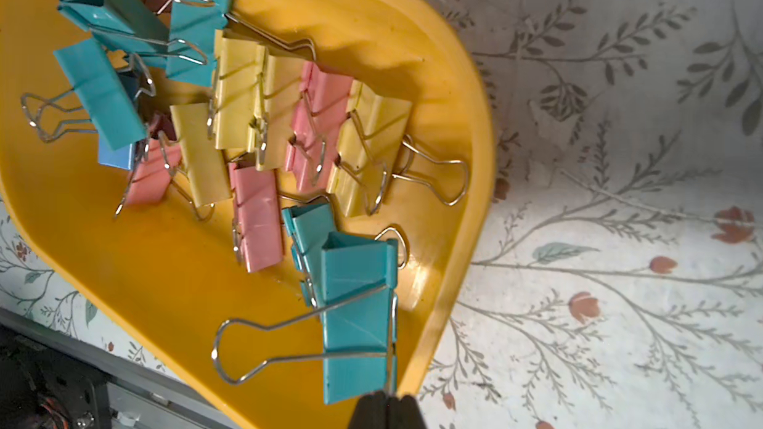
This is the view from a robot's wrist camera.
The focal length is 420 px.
1. If the robot grabbed at the view's centre and missed the yellow storage box at pixel (x=138, y=280), which way should the next attempt move, left or right?
left
2. Of the left or right border of the picture, which does the yellow storage box at pixel (x=138, y=280) sit nearer to?
left
